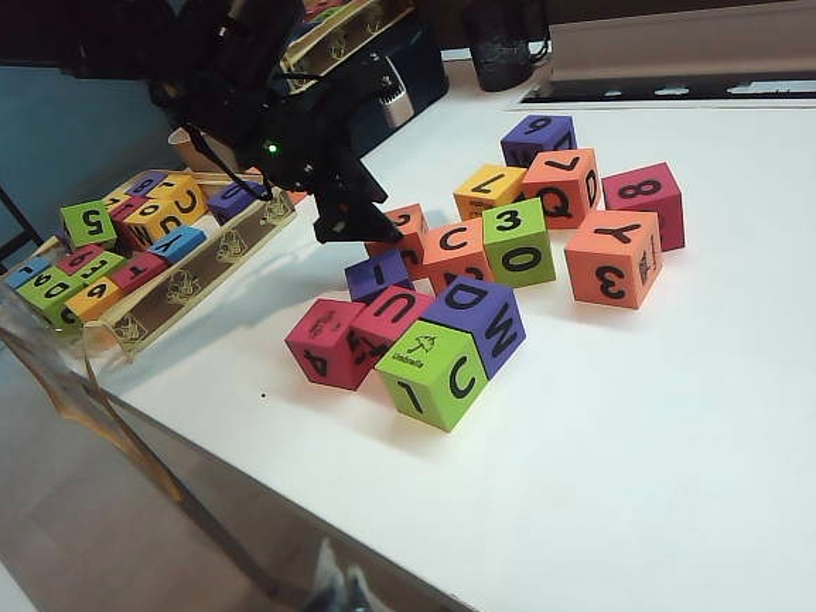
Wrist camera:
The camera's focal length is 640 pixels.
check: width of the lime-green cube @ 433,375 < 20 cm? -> Yes.
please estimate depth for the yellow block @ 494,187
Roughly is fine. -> The yellow block @ 494,187 lies at roughly 57 cm from the camera.
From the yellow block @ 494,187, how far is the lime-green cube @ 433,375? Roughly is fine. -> The straight-line distance between the yellow block @ 494,187 and the lime-green cube @ 433,375 is 23 cm.
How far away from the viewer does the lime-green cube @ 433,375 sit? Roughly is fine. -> In camera coordinates, the lime-green cube @ 433,375 has a depth of 42 cm.
